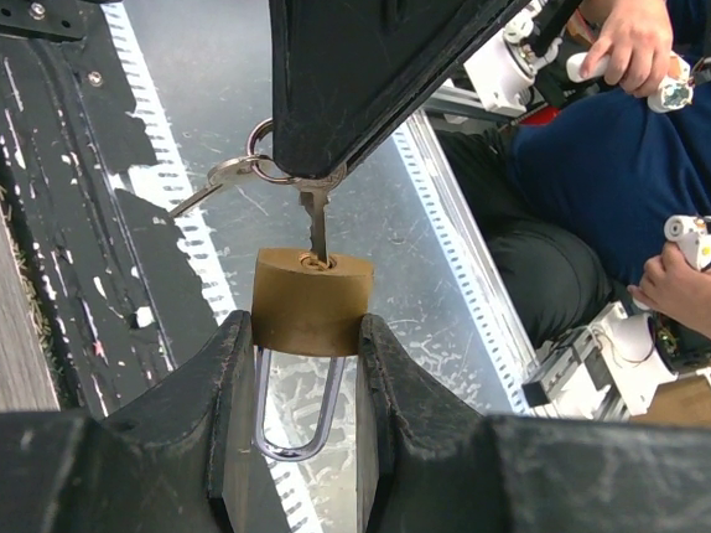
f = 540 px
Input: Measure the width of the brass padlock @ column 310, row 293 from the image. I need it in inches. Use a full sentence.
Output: For the brass padlock @ column 310, row 293, the width is 1.2 inches.
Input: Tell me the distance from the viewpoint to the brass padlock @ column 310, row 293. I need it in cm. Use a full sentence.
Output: The depth of the brass padlock @ column 310, row 293 is 13.1 centimetres.
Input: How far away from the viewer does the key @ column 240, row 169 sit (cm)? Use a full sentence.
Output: The distance from the camera to the key @ column 240, row 169 is 11.9 centimetres.
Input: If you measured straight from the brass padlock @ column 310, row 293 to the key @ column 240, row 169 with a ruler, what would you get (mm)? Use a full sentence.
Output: Measured point to point, the brass padlock @ column 310, row 293 and the key @ column 240, row 169 are 34 millimetres apart.
